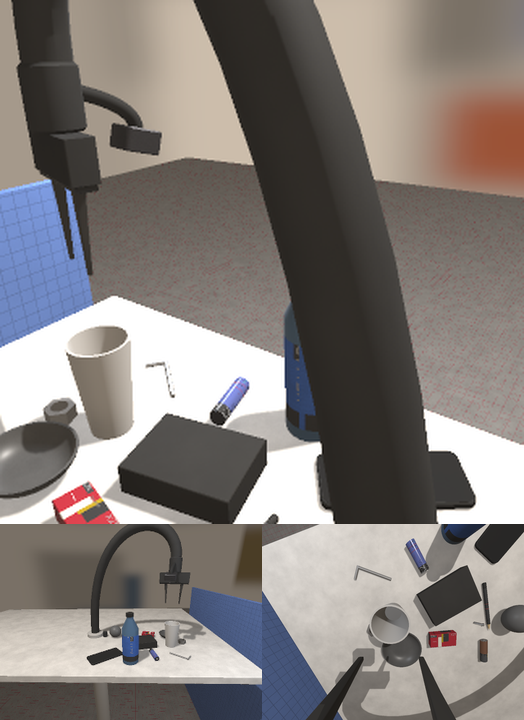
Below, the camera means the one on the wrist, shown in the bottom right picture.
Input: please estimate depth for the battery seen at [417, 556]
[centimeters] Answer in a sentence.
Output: In camera coordinates, the battery seen at [417, 556] has a depth of 25.6 cm.
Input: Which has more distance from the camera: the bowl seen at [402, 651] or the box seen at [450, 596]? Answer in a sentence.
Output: Ranking the box seen at [450, 596] and the bowl seen at [402, 651] by depth, the farther comes out as the bowl.
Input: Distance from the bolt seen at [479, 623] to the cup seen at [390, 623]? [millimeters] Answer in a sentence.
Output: The actual distance between the cup seen at [390, 623] and the bolt seen at [479, 623] is close to 235 mm.
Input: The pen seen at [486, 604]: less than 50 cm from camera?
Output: Yes.
